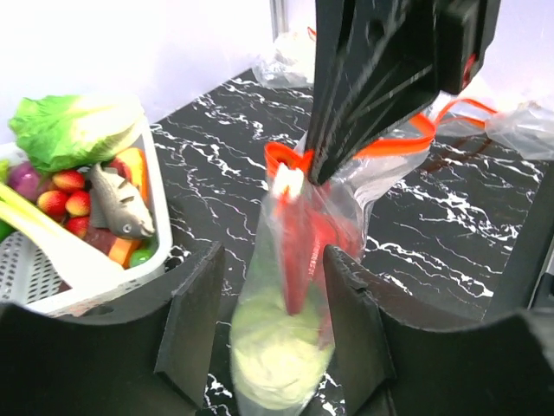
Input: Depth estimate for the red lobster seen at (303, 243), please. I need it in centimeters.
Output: ~18.1 centimeters
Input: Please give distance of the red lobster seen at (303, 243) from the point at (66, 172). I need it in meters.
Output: ~0.451 meters
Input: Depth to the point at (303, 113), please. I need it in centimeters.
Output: ~72.2 centimeters
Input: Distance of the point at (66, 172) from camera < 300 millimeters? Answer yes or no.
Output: no
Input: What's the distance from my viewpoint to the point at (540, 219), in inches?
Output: ~19.0 inches
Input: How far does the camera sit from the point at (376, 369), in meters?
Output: ~0.069 meters
